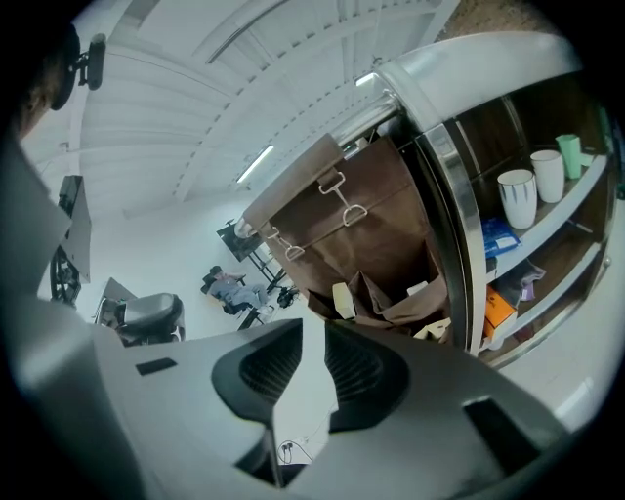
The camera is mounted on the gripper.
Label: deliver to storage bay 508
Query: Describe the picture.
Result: A gripper's wide-angle view shows a brown fabric bag hanging beside shelves with cups and packages, with a person seated in the background of a white room.
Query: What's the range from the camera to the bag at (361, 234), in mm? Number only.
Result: 201
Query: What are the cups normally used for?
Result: They are normally used for holding drinks.
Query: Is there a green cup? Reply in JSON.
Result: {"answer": "yes"}
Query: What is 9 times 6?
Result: Nine times six is 54.
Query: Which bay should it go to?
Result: Storage bay 508
